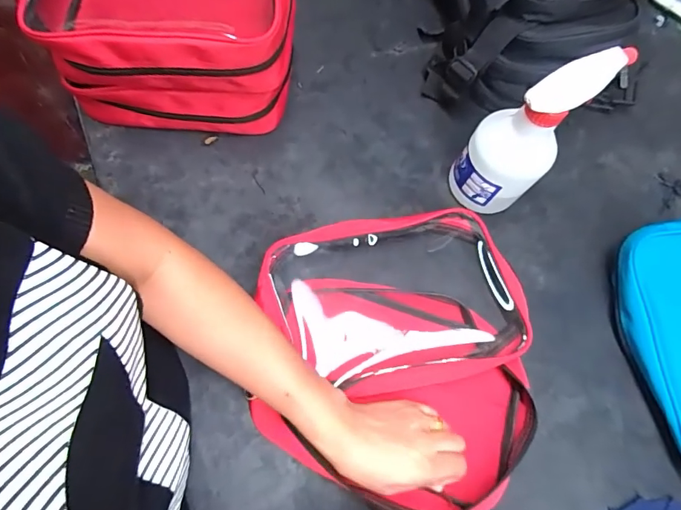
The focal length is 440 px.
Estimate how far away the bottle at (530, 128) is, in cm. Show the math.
Opposite edges: (461, 205), (621, 47)
Physical size: about 21.5 cm
Apparent size = sqrt((621 - 461)^2 + (205 - 47)^2) = 225 px
Depth = focal length * physical size / apparent size = 440 * 21.5 / 225 = 42.0 cm
